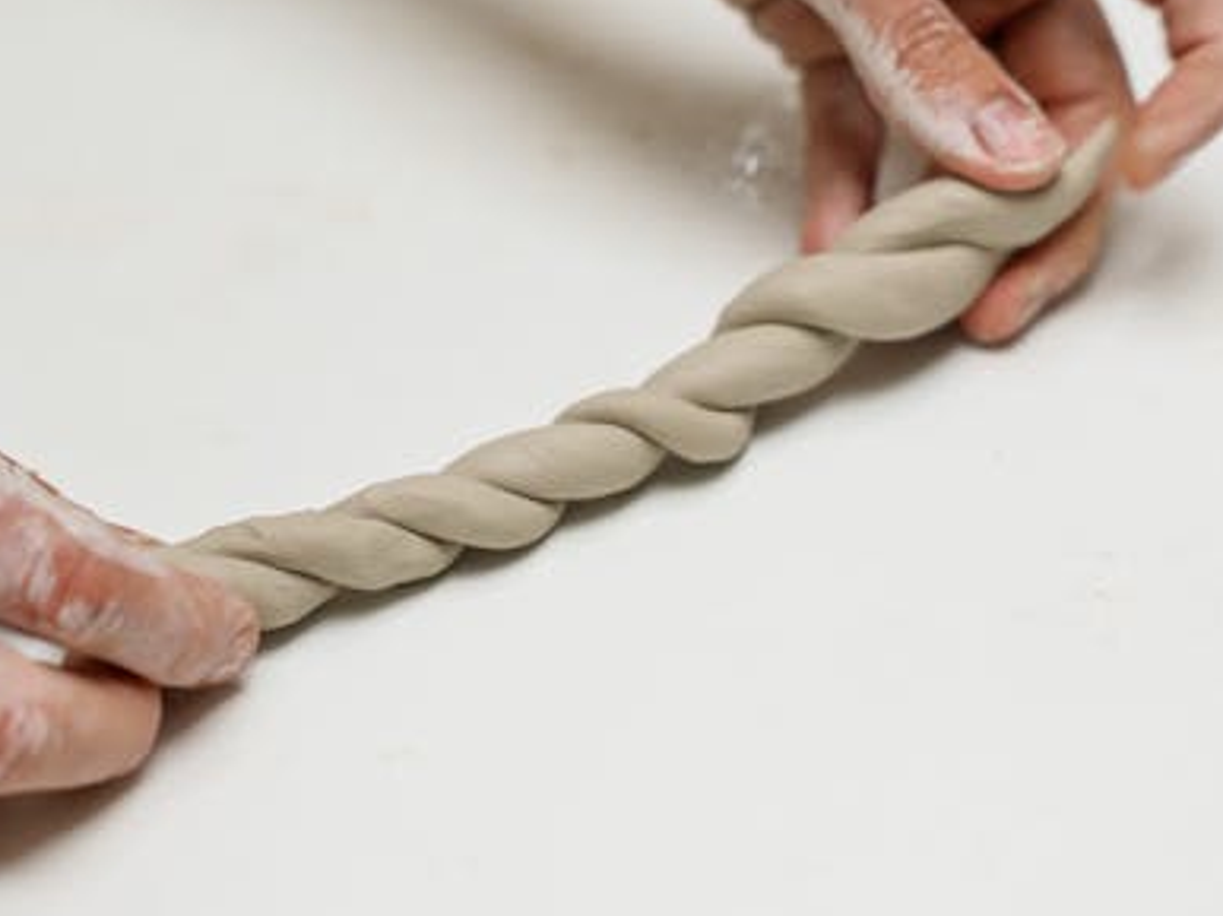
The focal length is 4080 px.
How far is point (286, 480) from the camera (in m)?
0.929
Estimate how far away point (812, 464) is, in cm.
92.8
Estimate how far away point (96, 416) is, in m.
0.947
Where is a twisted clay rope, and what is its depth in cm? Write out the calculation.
Location: (660, 413)
Edge pixels: (242, 594), (1107, 156)
Apparent size = √((1107 - 242)² + (594 - 156)²) = 970 px
Actual size ≈ 21.6 cm
Depth = focal length · actual size / apparent size = 4080 · 21.6 / 970 = 90.9 cm
